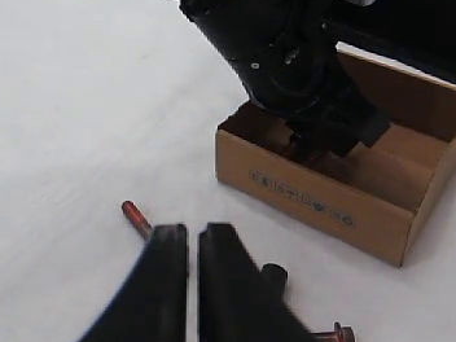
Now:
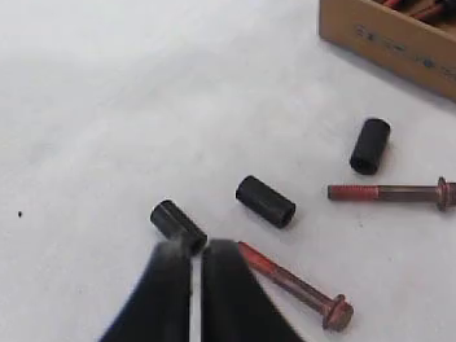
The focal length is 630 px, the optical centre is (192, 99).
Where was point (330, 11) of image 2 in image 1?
[226, 157]
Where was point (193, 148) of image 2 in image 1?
[93, 304]
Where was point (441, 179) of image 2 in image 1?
[336, 324]
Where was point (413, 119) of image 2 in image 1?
[308, 261]
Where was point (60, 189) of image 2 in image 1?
out of view
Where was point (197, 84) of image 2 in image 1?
[98, 234]
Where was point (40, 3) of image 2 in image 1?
out of view
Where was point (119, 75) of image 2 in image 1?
[17, 227]
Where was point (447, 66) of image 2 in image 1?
[335, 210]
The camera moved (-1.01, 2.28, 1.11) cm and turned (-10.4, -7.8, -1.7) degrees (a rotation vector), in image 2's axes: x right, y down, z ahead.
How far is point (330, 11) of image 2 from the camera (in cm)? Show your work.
Match in image 1: (226, 157)
Lens distortion: small
Corrected for the turn = (226, 157) rotated by (10.4, 7.8, 1.7) degrees = (313, 44)
Shift in y = 44 - 11 = 33 px
Pixels from centre = 44 - 99 = -55 px
Depth = (focal length * move down - pixels from centre * move ahead) / shift = (630 * 2.28 - (-55) * 1.11) / 33 = (1436.4 - (-61.05)) / 33 = 1497.45 / 33 = 45.4 cm
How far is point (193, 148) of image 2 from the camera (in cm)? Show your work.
Match in image 1: (93, 304)
Lens distortion: small
Corrected for the turn = (93, 304) rotated by (10.4, 7.8, 1.7) degrees = (178, 180)
Shift in y = 180 - 148 = 32 px
Pixels from centre = 180 - 99 = 81 px
Depth = (focal length * move down - pixels from centre * move ahead) / shift = (630 * 2.28 - 81 * 1.11) / 32 = (1436.4 - 89.91) / 32 = 1346.49 / 32 = 42.1 cm
